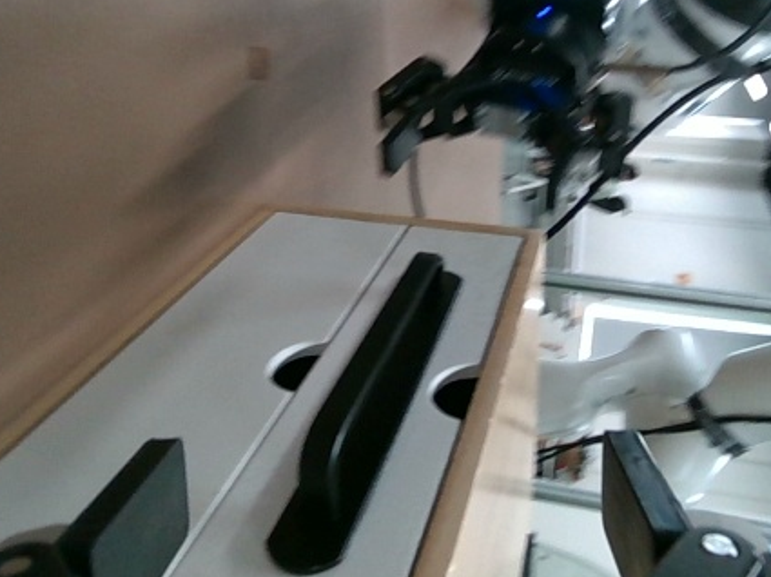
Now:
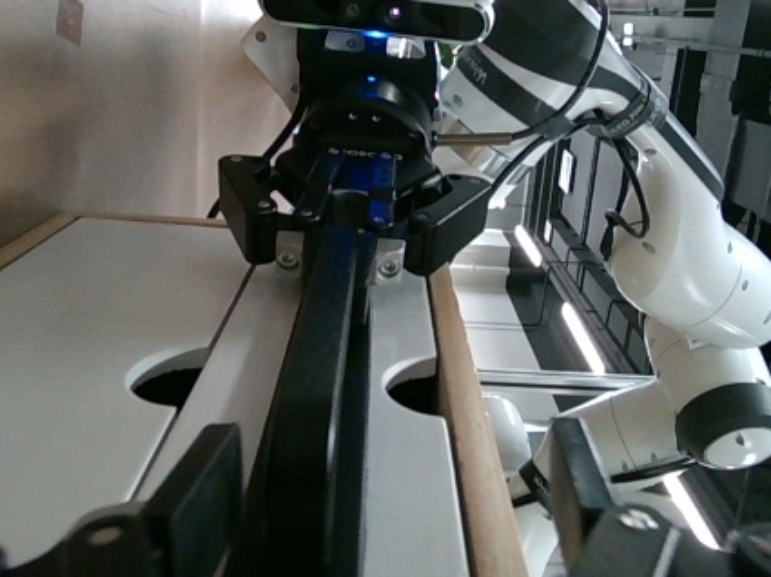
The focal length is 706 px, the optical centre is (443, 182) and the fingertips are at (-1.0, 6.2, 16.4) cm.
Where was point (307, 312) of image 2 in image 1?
[380, 322]
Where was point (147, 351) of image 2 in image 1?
[288, 343]
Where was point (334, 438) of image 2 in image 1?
[341, 444]
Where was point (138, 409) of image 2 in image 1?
[268, 393]
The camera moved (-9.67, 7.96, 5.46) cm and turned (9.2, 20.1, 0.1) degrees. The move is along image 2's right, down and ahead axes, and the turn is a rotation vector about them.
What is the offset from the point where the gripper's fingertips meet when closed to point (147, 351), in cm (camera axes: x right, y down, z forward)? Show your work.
Match in image 1: (288, 343)
Lens distortion: small
Without the rotation = (288, 343) rotated by (-9.2, -20.1, -0.1) degrees = (-26, 508)
Disparity in x = -26 - 147 = -173 px
Pixels from centre = -26 - 443 = -469 px
Depth = (focal length · move right - pixels from centre · move ahead) / disparity = (706 · (-9.67) - (-469) · 5.46) / (-173) = (-6827.02 - (-2560.74)) / (-173) = -4266.28 / (-173) = 24.7 cm
Right of the camera = (x - centre x) · depth / focal length = (147 - 443) · 24.7 / 706 = -10.4 cm
Down from the camera = (y - centre y) · depth / focal length = (351 - 182) · 24.7 / 706 = 5.9 cm
Offset = (right, down, depth) - fingertips = (-10.4, 5.9, 24.7) - (-1.0, 6.2, 16.4) = (-9.4, -0.3, 8.3) cm
Between the fingers? no
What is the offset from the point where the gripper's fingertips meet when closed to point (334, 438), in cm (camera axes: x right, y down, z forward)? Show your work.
Match in image 1: (341, 444)
Lens distortion: small
Without the rotation = (341, 444) rotated by (-9.2, -20.1, -0.1) degrees = (41, 630)
Disparity in x = 41 - 334 = -293 px
Pixels from centre = 41 - 443 = -402 px
Depth = (focal length · move right - pixels from centre · move ahead) / disparity = (706 · (-9.67) - (-402) · 5.46) / (-293) = (-6827.02 - (-2194.92)) / (-293) = -4632.1 / (-293) = 15.8 cm
Right of the camera = (x - centre x) · depth / focal length = (334 - 443) · 15.8 / 706 = -2.4 cm
Down from the camera = (y - centre y) · depth / focal length = (438 - 182) · 15.8 / 706 = 5.7 cm
Offset = (right, down, depth) - fingertips = (-2.4, 5.7, 15.8) - (-1.0, 6.2, 16.4) = (-1.4, -0.5, -0.6) cm
Between the fingers? yes
